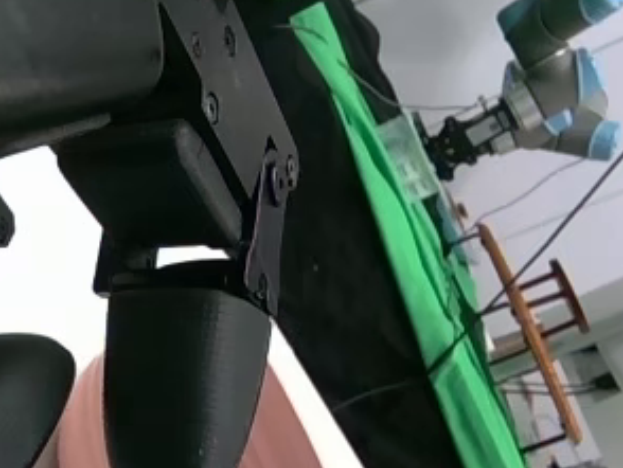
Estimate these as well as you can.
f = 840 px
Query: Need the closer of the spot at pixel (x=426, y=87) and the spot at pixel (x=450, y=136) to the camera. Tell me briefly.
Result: I'd say the spot at pixel (x=450, y=136).
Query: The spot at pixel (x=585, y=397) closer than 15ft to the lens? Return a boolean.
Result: true
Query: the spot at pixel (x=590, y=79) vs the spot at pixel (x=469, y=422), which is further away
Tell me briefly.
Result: That's the spot at pixel (x=590, y=79).
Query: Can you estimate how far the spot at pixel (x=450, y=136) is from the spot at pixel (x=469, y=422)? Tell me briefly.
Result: Estimated: 1.8ft.
